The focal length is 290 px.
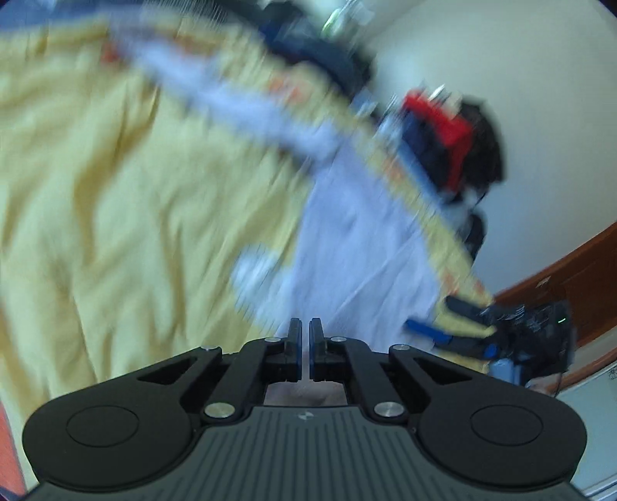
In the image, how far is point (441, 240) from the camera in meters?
0.74

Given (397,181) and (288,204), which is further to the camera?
(397,181)

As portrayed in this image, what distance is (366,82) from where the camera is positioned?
7.503 feet

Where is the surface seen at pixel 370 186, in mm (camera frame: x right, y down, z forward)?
(108, -118, 472)

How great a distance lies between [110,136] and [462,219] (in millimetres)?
2033

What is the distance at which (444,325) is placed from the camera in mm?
467

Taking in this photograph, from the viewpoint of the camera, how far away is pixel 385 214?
0.47m

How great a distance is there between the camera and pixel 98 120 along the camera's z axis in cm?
15.7

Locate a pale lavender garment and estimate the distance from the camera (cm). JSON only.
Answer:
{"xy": [347, 247], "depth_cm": 33.1}

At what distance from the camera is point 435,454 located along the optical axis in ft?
0.14

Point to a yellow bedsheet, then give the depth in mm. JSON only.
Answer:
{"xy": [116, 193], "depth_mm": 151}

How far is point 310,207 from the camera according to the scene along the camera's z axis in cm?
30.7

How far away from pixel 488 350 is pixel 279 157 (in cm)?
31.4

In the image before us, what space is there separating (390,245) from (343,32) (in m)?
1.97

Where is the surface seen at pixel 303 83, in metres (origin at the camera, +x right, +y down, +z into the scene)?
(-0.005, -0.316, 0.462)

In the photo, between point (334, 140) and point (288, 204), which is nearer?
point (288, 204)

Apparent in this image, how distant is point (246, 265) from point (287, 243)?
52 millimetres

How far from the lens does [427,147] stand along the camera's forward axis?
151.3cm
